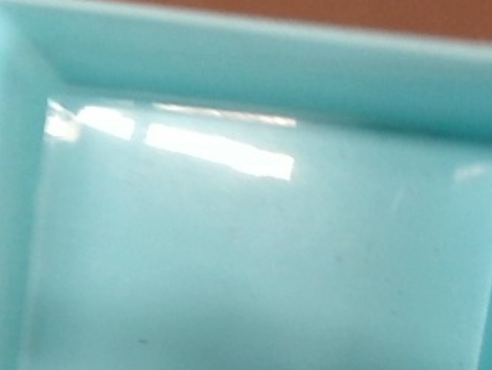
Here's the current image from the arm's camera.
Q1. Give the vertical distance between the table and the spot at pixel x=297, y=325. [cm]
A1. 0.0 cm.

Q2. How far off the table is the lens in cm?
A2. 32.8 cm.

